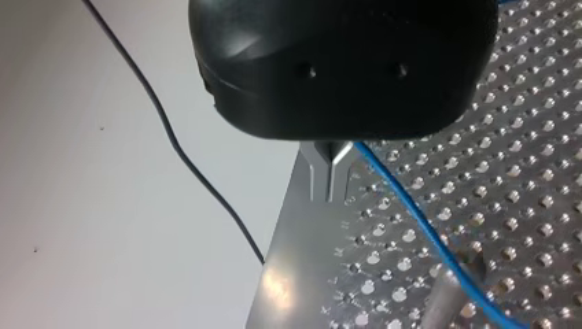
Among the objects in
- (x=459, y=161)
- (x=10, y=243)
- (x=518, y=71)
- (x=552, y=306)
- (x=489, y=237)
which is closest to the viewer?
(x=552, y=306)

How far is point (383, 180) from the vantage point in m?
0.302

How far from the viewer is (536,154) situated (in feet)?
0.945

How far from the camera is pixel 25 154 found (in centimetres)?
110.3

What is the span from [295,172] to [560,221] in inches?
7.07

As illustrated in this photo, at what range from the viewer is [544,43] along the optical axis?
32.8 cm

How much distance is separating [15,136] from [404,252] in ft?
3.982

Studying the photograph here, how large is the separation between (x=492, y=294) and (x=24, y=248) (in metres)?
1.039

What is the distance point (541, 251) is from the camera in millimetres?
259

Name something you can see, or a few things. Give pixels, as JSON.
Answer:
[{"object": "blue cable", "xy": [422, 217]}]

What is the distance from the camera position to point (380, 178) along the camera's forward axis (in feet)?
0.995

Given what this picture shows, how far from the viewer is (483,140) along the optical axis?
0.300 m

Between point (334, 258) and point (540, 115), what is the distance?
180mm

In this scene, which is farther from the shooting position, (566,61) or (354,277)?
(566,61)

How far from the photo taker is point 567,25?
331 millimetres

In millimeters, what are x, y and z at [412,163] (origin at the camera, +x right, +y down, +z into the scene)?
(85, -10, 304)

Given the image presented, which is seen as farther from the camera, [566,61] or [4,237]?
[4,237]

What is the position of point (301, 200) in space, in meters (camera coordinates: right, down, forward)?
(0.004, 0.017, 0.308)
